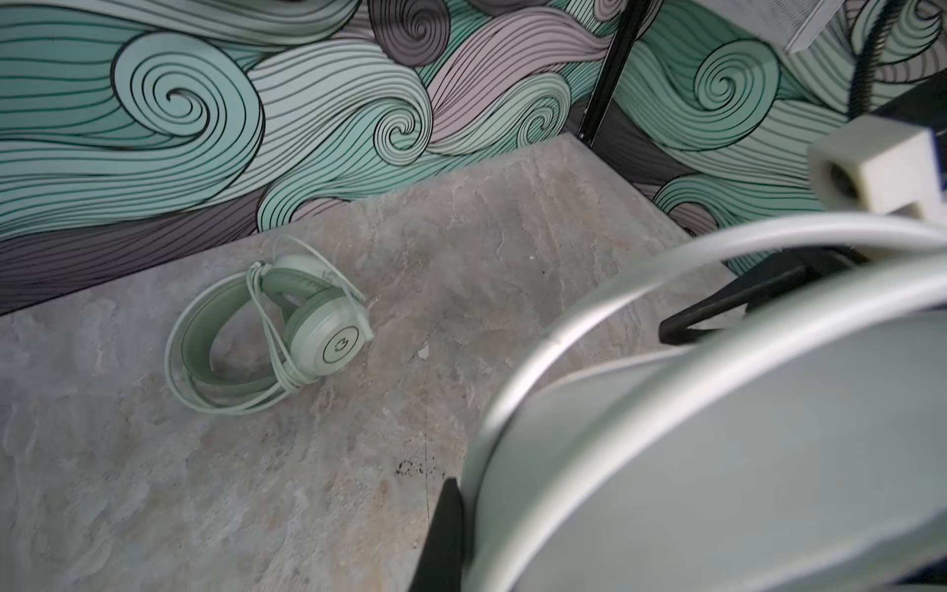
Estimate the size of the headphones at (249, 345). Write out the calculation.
Actual size ~ 24.6 cm
Opposite edges: (178, 398), (344, 277)
Size in pixels = sqrt((344 - 178)**2 + (398 - 277)**2) = 205 px
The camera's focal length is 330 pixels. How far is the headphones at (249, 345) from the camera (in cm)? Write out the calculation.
Distance = focal length * actual size / size in pixels = 330 * 24.6 / 205 = 39.6 cm
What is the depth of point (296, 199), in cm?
56.9
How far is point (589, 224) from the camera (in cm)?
63.9
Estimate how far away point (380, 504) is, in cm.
36.7
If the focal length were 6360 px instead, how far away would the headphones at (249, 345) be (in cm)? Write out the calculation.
Distance = focal length * actual size / size in pixels = 6360 * 24.6 / 205 = 763.2 cm
